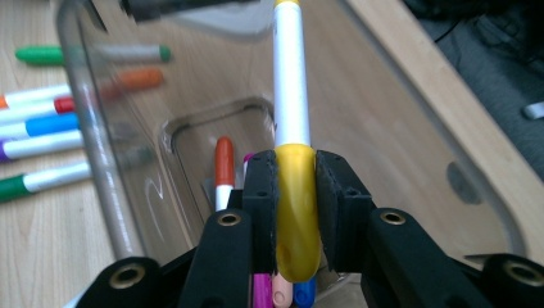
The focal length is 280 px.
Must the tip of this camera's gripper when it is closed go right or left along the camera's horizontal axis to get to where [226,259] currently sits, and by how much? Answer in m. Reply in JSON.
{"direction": "left", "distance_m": 0.018}

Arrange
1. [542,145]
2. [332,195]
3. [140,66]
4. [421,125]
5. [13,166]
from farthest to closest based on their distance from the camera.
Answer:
1. [542,145]
2. [421,125]
3. [140,66]
4. [13,166]
5. [332,195]

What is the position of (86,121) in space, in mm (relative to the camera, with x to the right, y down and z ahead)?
(-78, -14, 117)

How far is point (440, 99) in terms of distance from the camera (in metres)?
0.34

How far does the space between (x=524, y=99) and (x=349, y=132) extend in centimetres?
159.6

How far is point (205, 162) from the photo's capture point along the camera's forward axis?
0.836ft

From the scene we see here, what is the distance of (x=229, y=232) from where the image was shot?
6.4 cm

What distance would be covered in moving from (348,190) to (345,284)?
0.615 feet

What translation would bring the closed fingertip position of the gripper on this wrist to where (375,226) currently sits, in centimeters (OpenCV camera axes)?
(1.6, 1.1, -4.6)

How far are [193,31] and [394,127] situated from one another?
0.25 metres

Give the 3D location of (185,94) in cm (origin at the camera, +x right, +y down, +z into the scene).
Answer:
(-8.7, -6.0, 28.2)

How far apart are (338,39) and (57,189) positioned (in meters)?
0.34

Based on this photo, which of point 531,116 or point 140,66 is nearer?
point 140,66

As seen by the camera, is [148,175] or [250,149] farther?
[250,149]

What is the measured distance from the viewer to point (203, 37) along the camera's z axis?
0.32m

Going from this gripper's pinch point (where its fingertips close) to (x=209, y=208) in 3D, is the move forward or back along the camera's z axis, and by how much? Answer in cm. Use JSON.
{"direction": "forward", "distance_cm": 12.6}

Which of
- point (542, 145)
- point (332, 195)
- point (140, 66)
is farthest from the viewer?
point (542, 145)

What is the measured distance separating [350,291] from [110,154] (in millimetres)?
207

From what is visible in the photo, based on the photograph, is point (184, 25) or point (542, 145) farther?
point (542, 145)

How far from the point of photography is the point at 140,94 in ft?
0.90

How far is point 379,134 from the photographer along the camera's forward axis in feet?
0.98

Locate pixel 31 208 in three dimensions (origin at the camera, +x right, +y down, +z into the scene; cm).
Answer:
(-18.7, 4.3, 21.6)

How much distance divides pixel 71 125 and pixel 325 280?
24.9 cm

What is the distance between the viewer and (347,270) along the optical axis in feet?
0.25

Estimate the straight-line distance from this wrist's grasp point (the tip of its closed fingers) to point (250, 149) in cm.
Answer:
15.8

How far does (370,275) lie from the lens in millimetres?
70

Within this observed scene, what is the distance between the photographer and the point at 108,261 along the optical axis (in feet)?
0.69
